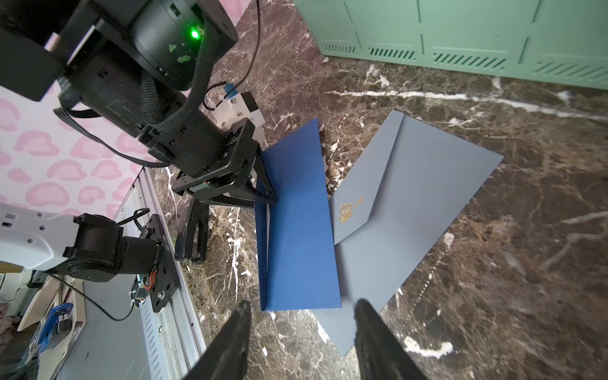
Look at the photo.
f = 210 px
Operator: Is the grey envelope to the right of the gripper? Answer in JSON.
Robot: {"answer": true}
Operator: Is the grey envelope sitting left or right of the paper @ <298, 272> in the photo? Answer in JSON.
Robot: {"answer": "right"}
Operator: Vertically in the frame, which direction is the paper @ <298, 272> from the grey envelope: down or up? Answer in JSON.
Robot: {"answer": "down"}
